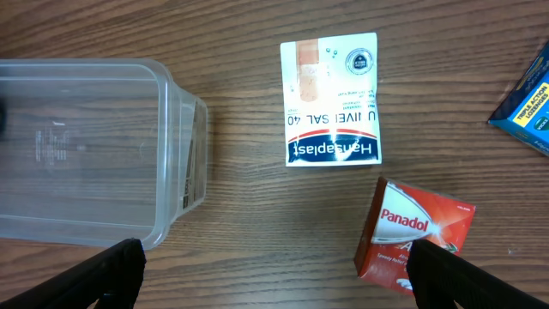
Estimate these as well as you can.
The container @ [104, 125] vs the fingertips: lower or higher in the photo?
higher
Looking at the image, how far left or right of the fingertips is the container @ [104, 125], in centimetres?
18.8 centimeters to the left
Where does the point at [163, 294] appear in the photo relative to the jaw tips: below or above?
below
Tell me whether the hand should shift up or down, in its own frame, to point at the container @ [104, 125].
down
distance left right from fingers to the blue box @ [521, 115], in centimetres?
19.0 centimeters to the right
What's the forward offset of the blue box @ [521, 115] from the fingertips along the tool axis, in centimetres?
13.4 centimeters
